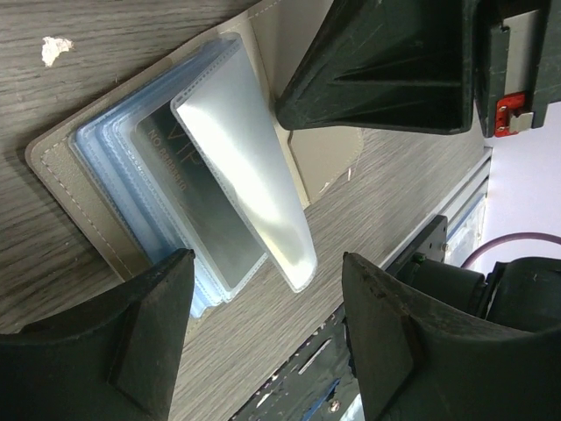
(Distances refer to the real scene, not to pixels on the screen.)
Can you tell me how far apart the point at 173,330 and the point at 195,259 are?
39 mm

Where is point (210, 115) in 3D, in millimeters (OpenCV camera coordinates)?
(-23, -32, 126)

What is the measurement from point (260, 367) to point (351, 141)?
0.146 meters

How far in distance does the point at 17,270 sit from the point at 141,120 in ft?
0.195

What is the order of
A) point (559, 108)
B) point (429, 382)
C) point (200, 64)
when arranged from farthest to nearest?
1. point (559, 108)
2. point (200, 64)
3. point (429, 382)

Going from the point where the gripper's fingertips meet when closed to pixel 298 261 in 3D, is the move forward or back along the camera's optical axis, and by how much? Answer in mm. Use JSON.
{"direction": "forward", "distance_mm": 24}

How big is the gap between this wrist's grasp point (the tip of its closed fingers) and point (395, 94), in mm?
82

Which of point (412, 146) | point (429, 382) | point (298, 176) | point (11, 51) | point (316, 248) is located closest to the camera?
point (429, 382)

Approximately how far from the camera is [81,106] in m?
0.117

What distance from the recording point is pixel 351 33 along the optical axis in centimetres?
12.7

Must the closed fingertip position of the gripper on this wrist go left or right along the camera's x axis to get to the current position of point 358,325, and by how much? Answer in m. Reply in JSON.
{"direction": "right", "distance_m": 0.030}

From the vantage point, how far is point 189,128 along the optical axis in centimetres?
11.9

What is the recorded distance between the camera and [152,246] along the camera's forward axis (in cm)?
14.4

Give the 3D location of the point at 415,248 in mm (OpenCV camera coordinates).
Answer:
(128, 36, 364)

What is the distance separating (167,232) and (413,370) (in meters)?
0.100

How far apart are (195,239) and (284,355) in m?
0.125

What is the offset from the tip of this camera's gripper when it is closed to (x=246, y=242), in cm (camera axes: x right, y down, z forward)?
(-0.9, -0.5, 2.0)

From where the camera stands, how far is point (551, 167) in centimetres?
51.8

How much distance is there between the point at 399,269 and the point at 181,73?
270 mm

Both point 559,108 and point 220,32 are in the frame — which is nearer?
point 220,32

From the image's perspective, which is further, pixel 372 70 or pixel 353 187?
pixel 353 187

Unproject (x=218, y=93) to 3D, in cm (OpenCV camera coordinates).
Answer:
(-2.2, -4.1, 13.2)

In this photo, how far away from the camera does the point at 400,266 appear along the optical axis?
0.342m

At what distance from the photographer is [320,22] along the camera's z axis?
19.7 centimetres

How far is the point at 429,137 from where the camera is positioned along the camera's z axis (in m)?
0.355

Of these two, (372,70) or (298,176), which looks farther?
(298,176)

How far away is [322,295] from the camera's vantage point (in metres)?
0.258
